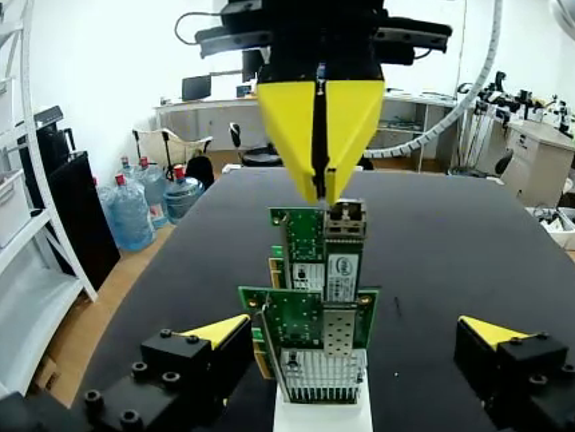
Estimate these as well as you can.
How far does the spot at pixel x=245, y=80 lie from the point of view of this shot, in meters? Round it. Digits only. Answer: 2.5
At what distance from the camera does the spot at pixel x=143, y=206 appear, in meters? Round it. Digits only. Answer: 1.7
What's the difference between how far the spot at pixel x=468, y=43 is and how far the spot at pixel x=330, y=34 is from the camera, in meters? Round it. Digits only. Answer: 1.9
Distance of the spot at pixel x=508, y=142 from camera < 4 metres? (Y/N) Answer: Y
